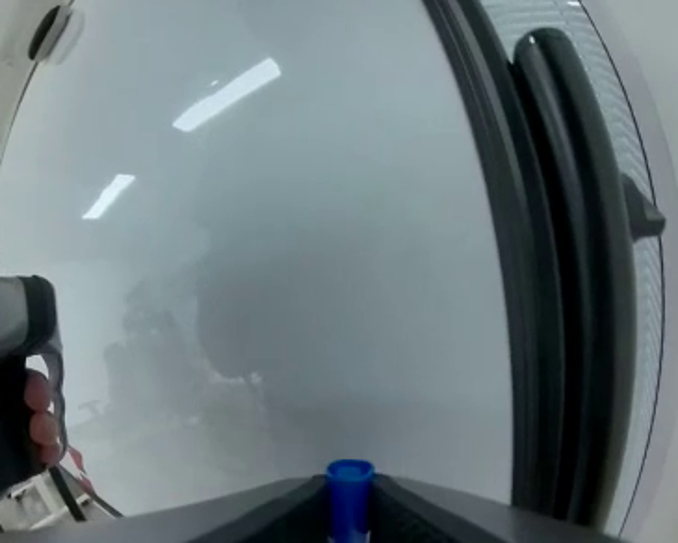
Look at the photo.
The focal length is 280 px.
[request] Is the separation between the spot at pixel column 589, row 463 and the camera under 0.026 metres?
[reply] no
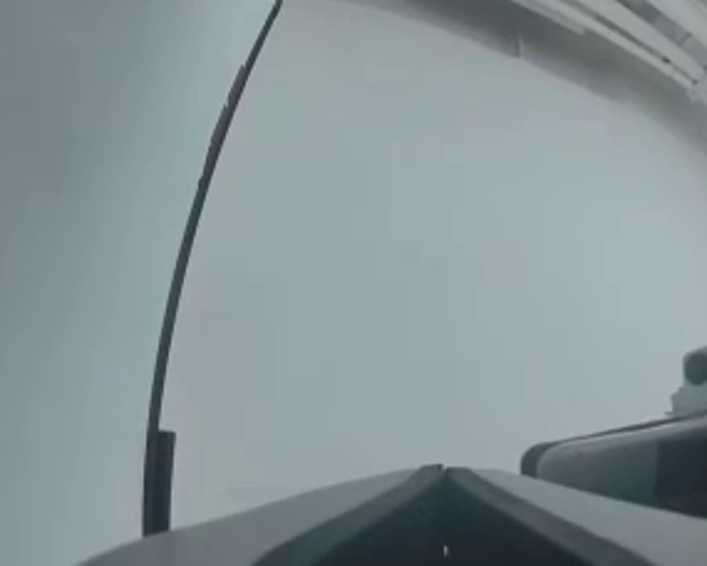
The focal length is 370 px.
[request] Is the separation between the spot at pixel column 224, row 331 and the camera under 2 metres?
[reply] yes
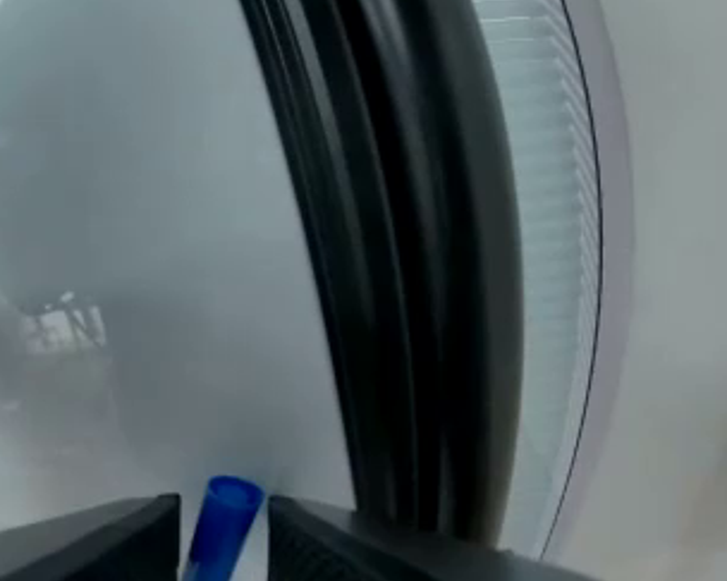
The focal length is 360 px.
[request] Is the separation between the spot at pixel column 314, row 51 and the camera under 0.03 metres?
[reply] no
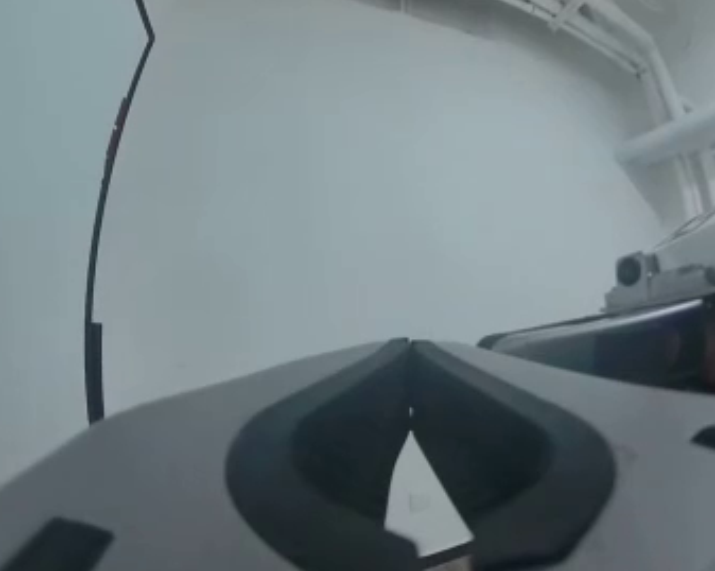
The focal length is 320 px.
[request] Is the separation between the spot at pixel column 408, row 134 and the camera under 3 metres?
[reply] yes
